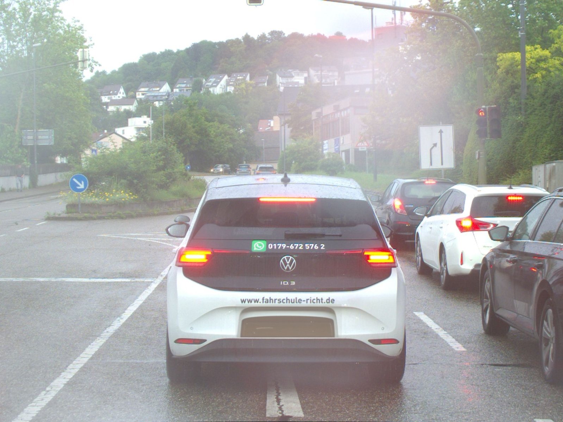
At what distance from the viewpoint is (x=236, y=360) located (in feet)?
27.7

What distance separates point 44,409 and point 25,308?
6045 mm

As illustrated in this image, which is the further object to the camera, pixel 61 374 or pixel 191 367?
pixel 61 374

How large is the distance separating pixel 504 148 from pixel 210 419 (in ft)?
94.3

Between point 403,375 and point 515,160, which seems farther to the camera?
point 515,160

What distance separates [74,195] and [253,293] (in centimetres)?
3232

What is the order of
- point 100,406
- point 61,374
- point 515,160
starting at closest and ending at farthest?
1. point 100,406
2. point 61,374
3. point 515,160

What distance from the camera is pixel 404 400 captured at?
8.35m

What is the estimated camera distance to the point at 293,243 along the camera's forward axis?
834 centimetres

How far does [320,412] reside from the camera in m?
8.19

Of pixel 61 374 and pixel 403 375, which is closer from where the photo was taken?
pixel 403 375

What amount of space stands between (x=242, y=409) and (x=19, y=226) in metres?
26.4

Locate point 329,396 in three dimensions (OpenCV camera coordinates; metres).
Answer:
(0.33, 1.27, 8.35)

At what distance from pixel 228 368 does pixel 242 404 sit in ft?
0.88

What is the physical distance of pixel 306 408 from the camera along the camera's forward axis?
8.40 meters

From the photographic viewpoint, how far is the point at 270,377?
841cm

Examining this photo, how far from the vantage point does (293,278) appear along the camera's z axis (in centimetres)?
828

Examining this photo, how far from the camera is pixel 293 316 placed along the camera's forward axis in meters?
8.30

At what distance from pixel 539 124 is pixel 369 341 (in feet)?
87.5

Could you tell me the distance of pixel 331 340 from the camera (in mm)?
8284

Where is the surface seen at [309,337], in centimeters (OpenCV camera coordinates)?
(19, 86, 829)

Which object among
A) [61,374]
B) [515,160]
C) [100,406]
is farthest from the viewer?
[515,160]

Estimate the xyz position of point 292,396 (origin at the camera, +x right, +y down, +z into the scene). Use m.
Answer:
(0.08, 1.28, 8.40)
